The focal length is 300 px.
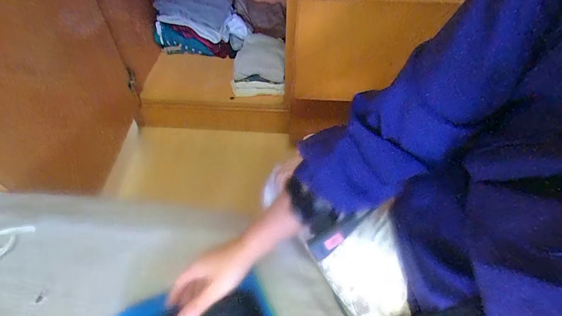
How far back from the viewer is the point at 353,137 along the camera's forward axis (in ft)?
1.08

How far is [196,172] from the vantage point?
44.52 inches

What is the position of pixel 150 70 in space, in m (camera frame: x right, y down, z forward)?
(-0.543, -0.364, 1.262)

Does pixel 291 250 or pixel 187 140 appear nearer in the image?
pixel 291 250

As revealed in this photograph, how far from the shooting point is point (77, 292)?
461mm

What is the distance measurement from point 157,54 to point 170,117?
30.0 cm

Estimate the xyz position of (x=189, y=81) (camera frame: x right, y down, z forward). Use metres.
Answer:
(-0.409, -0.343, 1.356)

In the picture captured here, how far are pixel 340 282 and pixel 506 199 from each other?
9.80 inches

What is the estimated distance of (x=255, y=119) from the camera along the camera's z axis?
112.5cm

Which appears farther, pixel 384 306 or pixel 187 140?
pixel 187 140

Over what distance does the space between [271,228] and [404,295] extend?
7.19 inches

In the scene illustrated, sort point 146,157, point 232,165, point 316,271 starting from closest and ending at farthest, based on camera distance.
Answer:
point 316,271 < point 146,157 < point 232,165

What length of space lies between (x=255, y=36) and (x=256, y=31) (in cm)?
6.9

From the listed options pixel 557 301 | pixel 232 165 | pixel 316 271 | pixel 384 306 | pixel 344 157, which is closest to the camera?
pixel 557 301

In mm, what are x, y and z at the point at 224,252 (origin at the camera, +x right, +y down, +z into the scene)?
(-75, 125, 404)

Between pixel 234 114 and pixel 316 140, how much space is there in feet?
2.55

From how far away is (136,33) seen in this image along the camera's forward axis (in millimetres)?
1067

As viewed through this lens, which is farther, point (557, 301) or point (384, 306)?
point (384, 306)

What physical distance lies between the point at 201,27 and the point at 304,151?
37.60 inches

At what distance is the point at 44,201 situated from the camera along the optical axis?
0.55m

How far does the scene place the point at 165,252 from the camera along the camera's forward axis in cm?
50.2

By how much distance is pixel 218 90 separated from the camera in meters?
1.43

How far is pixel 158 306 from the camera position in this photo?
0.42 meters
